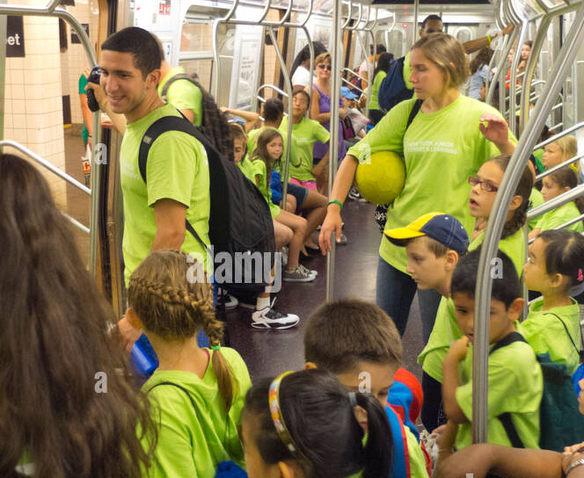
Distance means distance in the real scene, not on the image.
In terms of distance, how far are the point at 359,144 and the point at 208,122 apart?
670 millimetres

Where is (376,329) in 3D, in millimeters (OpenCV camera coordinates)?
(217, 235, 2369)

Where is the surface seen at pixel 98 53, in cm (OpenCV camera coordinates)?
(-161, -153, 766)

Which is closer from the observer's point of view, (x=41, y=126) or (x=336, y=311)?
(x=336, y=311)

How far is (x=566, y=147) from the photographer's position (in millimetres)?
6183

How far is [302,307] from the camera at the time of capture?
7.18m

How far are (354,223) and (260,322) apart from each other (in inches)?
172

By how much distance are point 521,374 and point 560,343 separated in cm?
86

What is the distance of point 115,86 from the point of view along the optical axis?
307 cm

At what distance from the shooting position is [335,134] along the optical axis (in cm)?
425

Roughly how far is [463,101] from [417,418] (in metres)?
1.45

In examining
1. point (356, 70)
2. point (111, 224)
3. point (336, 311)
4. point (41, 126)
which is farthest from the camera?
point (356, 70)

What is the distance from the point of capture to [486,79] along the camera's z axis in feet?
30.9

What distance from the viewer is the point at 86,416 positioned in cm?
122

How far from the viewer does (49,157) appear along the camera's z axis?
7.12m

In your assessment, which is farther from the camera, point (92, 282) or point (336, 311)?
point (336, 311)

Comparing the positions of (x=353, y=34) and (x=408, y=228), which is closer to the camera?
(x=408, y=228)

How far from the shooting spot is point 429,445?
2.66m

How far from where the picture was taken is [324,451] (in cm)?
173

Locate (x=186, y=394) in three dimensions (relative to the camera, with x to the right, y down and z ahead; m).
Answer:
(-0.25, 0.36, 2.11)

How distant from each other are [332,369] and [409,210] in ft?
4.95

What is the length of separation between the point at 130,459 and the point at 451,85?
8.93ft

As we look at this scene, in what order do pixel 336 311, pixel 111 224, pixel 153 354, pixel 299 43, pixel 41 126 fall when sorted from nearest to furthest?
pixel 336 311 → pixel 153 354 → pixel 111 224 → pixel 41 126 → pixel 299 43
